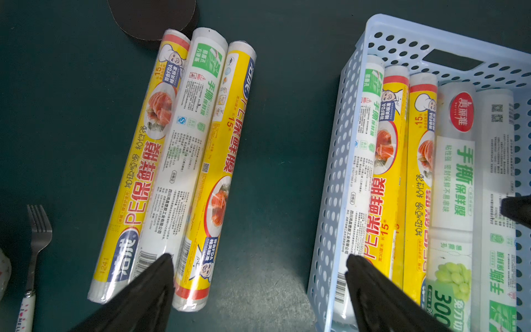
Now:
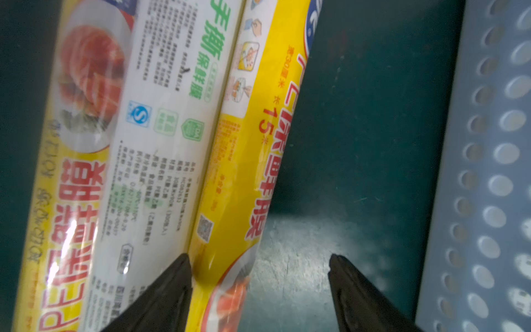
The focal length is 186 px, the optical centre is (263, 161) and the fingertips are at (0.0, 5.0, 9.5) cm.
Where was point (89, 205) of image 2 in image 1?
[153, 163]
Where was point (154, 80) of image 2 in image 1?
[188, 108]
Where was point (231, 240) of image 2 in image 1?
[217, 171]
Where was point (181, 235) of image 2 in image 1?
[195, 170]
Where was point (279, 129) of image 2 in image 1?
[235, 125]
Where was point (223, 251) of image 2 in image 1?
[213, 176]
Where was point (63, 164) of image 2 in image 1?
[146, 143]
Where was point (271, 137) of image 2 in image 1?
[232, 128]
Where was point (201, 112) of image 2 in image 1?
[204, 120]
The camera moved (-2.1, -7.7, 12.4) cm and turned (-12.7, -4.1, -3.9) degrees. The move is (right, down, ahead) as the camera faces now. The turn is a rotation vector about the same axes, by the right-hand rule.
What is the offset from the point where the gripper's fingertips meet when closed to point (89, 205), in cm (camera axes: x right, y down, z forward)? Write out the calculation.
In image 1: (153, 163)
Lens distortion: small
Without the rotation = (153, 163) rotated by (12.7, 4.1, 3.9) degrees = (169, 115)
Shift in y = 115 - 205 = -90 px
Pixels from centre = 115 - 161 = -46 px
Depth = (focal length × move down - pixels from centre × move ahead) / shift = (186 × (-7.7) - (-46) × 12.4) / (-90) = (-1432.2 - (-570.4)) / (-90) = -861.8 / (-90) = 9.6 cm
Right of the camera ≈ -8.9 cm
Down from the camera ≈ 2.1 cm
Offset = (right, down, depth) - fingertips = (-8.9, 2.1, 9.6) - (0.0, 5.0, 9.5) = (-8.9, -2.9, 0.1) cm
Between the fingers? no
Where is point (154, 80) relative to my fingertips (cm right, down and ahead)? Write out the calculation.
In image 1: (188, 108)
Lens distortion: small
Without the rotation = (188, 108) rotated by (12.7, 4.1, 3.9) degrees = (202, 57)
Shift in x = 202 - 154 = 48 px
Pixels from centre = 202 - 263 = -61 px
Depth = (focal length × move right - pixels from centre × move ahead) / shift = (186 × (-2.1) - (-61) × 12.4) / 48 = (-390.6 - (-756.4)) / 48 = 365.8 / 48 = 7.6 cm
Right of the camera ≈ -4.4 cm
Down from the camera ≈ -3.1 cm
Offset = (right, down, depth) - fingertips = (-4.4, -3.1, 7.6) - (0.0, 5.0, 9.5) = (-4.4, -8.1, -1.9) cm
Between the fingers? no
